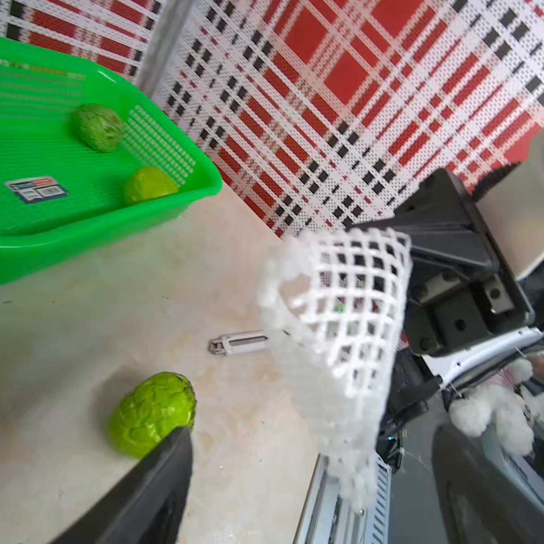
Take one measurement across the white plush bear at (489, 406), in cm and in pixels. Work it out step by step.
Real size ≈ 18.6 cm
Opposite edges: (449, 408), (523, 406)
Size in pixels = √((523 - 449)² + (408 - 406)²) = 74 px
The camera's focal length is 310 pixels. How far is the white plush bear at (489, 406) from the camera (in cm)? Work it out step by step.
Depth = focal length · real size / size in pixels = 310 · 18.6 / 74 = 77.9 cm
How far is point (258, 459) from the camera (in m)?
0.357
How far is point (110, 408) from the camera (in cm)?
29.2
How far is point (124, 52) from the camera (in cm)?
65.4
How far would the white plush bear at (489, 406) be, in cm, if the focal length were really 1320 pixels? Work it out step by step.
Depth = focal length · real size / size in pixels = 1320 · 18.6 / 74 = 331.8 cm
